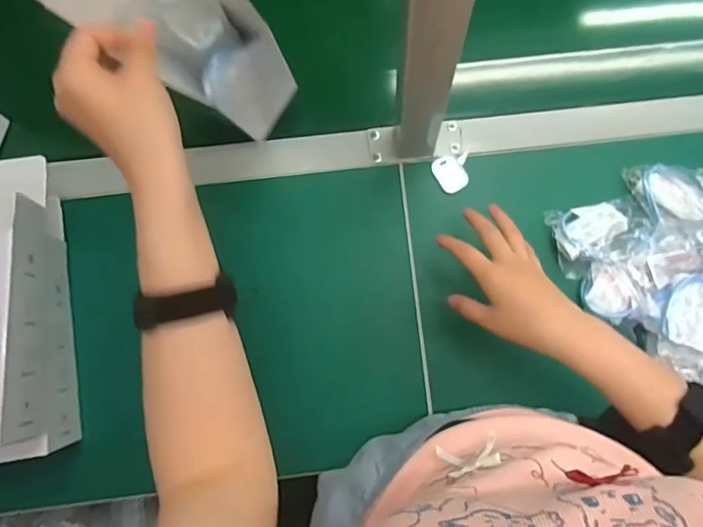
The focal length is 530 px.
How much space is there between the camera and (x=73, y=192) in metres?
0.59

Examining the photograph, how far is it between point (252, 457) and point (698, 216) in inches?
17.92

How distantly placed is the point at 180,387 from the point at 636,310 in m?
0.41

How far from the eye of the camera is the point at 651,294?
50.1 cm

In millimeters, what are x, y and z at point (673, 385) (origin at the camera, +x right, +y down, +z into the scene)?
(231, 86, 373)

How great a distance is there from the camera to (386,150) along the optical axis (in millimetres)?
570

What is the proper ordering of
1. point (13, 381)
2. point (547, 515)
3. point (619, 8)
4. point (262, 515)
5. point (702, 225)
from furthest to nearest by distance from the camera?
point (619, 8)
point (702, 225)
point (13, 381)
point (262, 515)
point (547, 515)

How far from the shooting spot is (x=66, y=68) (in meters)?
0.33

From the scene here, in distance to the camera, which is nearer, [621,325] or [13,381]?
[13,381]

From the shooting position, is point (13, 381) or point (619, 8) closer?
point (13, 381)

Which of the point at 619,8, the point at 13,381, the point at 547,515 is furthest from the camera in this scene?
the point at 619,8

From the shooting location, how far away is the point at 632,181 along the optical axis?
53.2cm

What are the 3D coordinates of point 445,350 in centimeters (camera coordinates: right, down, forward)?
(9.6, 8.5, 54.2)

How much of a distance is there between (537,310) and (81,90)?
35.2cm

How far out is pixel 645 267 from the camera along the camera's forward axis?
50.1 cm

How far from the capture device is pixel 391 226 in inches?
21.71

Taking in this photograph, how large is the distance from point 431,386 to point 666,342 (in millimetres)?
228

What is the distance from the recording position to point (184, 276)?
352 millimetres

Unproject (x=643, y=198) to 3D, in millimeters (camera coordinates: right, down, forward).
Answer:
(301, -68, 520)

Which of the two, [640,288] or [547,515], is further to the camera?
[640,288]

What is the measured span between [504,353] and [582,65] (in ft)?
1.11

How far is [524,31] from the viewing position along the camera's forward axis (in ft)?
3.01

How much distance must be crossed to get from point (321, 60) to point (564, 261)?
1.535 feet
